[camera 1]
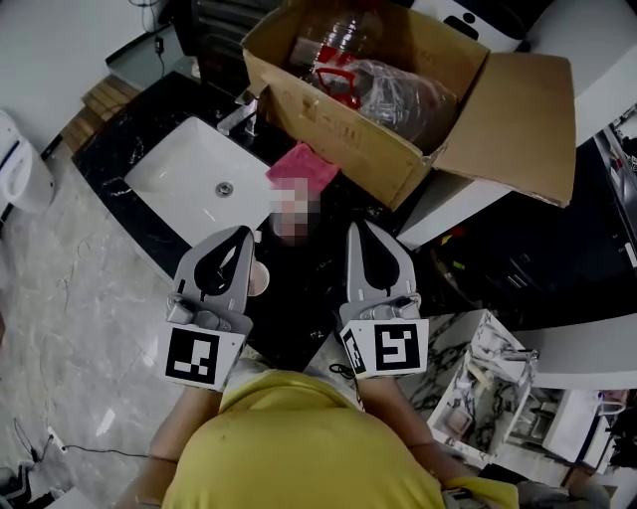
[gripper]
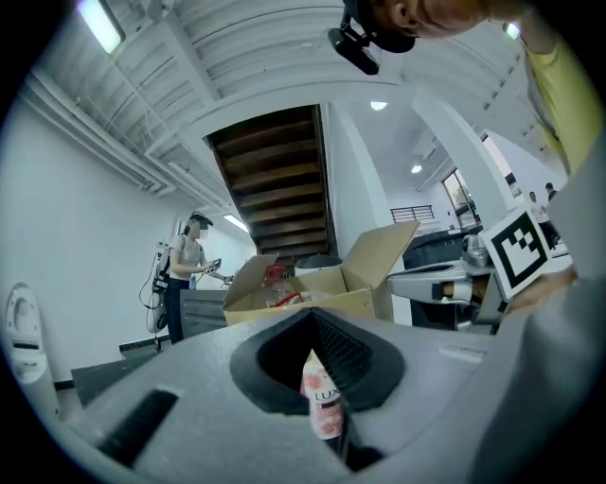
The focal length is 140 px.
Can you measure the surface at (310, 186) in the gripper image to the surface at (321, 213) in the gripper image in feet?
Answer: 1.4 feet
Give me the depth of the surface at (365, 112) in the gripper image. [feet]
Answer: 9.1 feet
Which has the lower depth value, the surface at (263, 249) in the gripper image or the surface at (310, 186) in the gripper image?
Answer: the surface at (310, 186) in the gripper image
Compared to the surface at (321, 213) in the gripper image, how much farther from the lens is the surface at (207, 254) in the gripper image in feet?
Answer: 1.6 feet
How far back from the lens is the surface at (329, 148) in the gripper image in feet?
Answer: 5.3 feet
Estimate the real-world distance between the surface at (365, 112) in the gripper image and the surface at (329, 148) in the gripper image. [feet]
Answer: 8.7 feet
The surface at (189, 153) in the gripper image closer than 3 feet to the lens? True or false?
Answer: false
